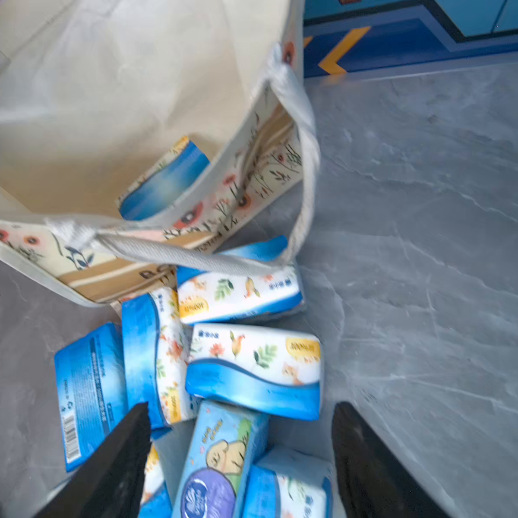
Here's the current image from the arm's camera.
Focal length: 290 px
The vertical component of the bag @ x=110, y=78's offset from the gripper axis, in the wrist image, is 4.2 inches up.
Measured against the claw, the barcode @ x=70, y=430 lies left.
The distance between the camera and the light-blue tissue pack @ x=228, y=443 comes out to 9.9 inches.
The TCP must translate sideways to align with the light-blue tissue pack @ x=228, y=443, by 0.5 inches to the left.
The gap from the gripper tips to the blue pack @ x=90, y=360 is around 12.8 inches.
Relative to the camera, the barcode @ x=70, y=430 sits at a depth of 12.9 inches.
